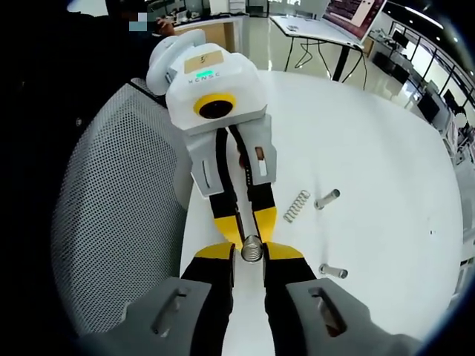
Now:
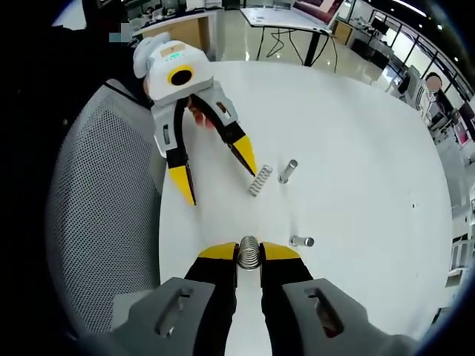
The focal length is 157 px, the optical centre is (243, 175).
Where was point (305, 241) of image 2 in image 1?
[339, 273]
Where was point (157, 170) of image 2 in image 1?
[183, 185]
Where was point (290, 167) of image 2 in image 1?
[331, 196]
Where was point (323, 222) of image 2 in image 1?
[352, 249]
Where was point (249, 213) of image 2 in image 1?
[283, 239]
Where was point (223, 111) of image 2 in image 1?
moved
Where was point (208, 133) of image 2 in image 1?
hidden
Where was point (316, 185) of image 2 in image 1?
[349, 212]
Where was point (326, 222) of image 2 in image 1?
[354, 249]
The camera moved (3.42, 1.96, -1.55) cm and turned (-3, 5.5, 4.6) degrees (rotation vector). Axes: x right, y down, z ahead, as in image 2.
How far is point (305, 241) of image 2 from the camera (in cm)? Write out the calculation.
Same point in image 1: (339, 273)
Lens distortion: too large to triangulate
Depth ≈ 16.0 cm
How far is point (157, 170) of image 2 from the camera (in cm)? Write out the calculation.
Same point in image 1: (183, 185)
Lens distortion: too large to triangulate
Depth ≈ 26.7 cm
